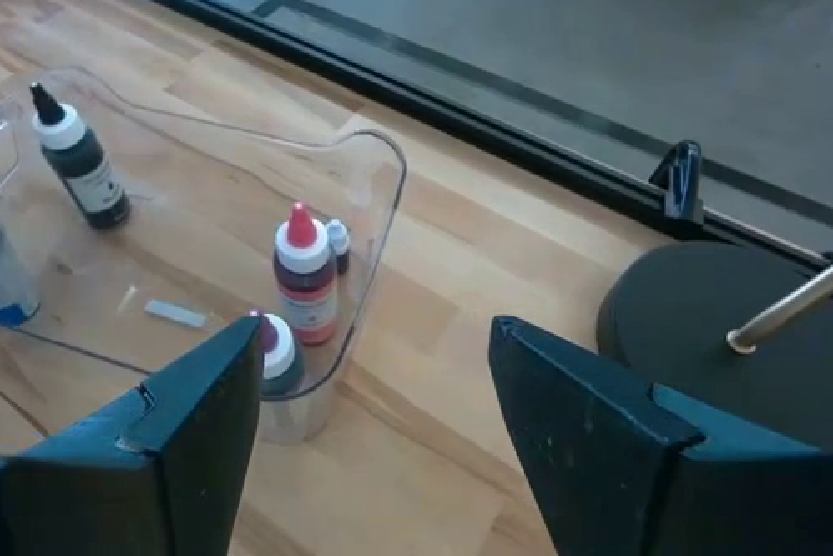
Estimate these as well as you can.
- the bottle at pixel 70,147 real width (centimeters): 3.4
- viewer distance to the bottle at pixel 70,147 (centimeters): 34.7
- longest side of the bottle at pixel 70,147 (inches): 4.4
